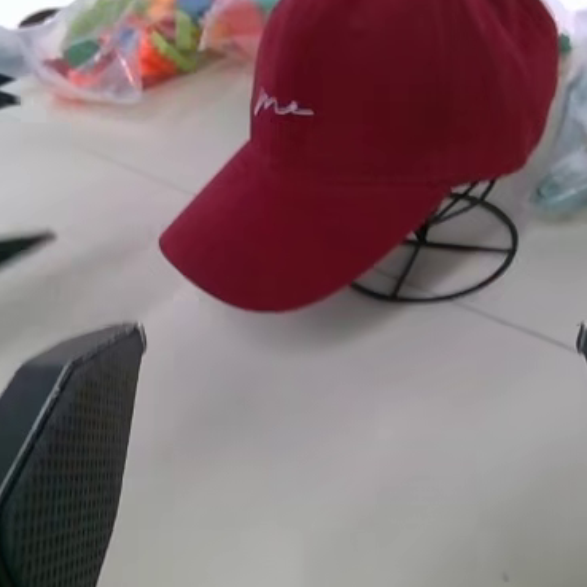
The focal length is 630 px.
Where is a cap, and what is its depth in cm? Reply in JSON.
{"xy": [408, 69], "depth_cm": 31.5}
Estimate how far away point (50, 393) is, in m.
0.070
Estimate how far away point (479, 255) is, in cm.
41.5
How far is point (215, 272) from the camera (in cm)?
34.0
